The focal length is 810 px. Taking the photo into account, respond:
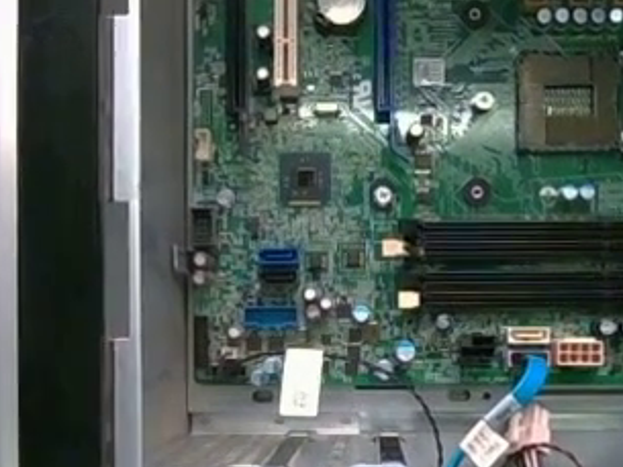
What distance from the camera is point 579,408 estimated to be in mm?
333

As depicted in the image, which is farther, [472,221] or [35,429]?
[472,221]

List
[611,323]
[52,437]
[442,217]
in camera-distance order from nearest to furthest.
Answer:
1. [52,437]
2. [611,323]
3. [442,217]

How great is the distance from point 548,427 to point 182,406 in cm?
15.5

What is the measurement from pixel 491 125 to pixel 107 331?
0.207 meters

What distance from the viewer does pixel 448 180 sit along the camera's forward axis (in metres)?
0.341

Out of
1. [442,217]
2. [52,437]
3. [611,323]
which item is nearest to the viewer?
[52,437]

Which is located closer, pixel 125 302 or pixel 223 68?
pixel 125 302

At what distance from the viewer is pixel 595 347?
0.318 metres

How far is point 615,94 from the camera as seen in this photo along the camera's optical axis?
0.338 m

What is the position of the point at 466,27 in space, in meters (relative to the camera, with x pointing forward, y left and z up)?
(0.348, -0.065, 0.086)

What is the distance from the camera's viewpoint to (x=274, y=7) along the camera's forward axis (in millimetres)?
343

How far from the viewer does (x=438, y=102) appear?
0.345 metres

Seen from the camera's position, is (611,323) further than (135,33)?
Yes

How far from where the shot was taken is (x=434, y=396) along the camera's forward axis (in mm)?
335

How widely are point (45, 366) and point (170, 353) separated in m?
0.135

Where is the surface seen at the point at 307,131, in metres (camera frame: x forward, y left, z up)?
(0.348, 0.001, 0.042)

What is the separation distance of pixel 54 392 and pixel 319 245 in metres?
0.172

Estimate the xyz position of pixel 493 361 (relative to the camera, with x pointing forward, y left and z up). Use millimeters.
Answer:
(328, -75, -53)

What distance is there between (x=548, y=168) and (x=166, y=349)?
173 millimetres

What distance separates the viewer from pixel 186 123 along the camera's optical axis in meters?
0.352

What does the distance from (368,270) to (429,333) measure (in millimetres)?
37

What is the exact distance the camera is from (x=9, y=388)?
14.25 inches
